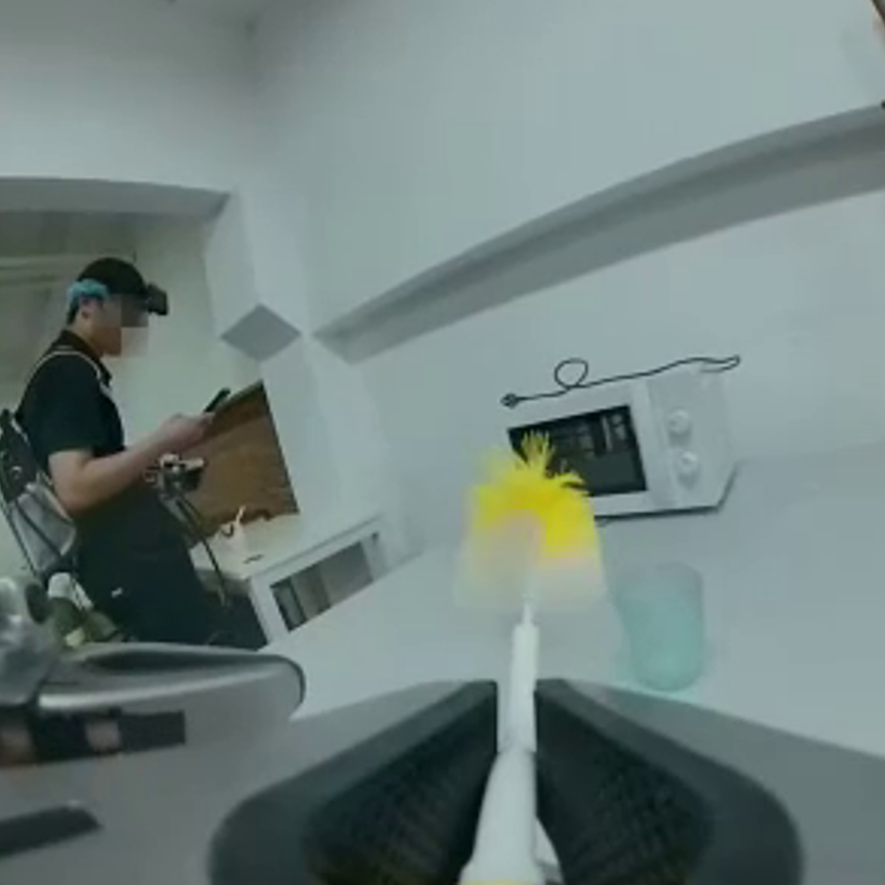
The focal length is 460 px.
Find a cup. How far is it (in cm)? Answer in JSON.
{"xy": [665, 622], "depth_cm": 36.5}
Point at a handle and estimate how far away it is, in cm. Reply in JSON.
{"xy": [504, 780], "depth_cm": 9.4}
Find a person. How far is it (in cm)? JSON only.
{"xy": [107, 489], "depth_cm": 92.4}
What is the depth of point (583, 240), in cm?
123.1
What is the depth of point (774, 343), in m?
1.038
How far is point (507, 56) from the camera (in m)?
1.056
